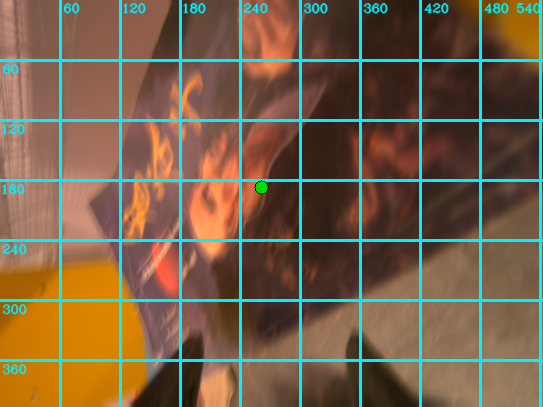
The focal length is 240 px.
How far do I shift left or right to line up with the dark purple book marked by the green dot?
left: 0.3cm

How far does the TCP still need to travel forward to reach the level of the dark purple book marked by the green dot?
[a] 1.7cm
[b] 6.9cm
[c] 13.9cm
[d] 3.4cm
a

